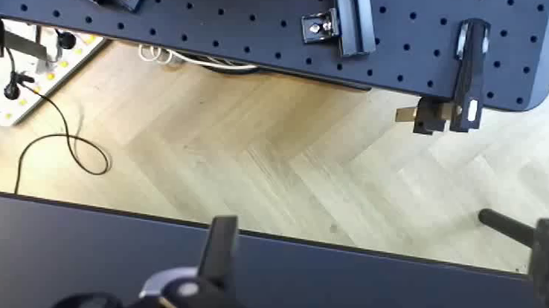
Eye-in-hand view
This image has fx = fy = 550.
**Please report the distance between the lens and the spot at x=375, y=173. Use metres.**
1.414

**Which of the two, the spot at x=18, y=280 or the spot at x=53, y=97, is further from the camera?**
spot at x=53, y=97

**Tell me the distance from the camera to the spot at x=422, y=93. Use metres.**
0.555

**how far is the spot at x=53, y=97 from the spot at x=376, y=146 in real life
Use metres.**
0.828

**Would you say the spot at x=376, y=146 lies more than 0.8 m from where the camera is? (yes/no)**
Yes

**is the spot at x=313, y=64 further away than 0.35 m from cam
(yes/no)**
Yes

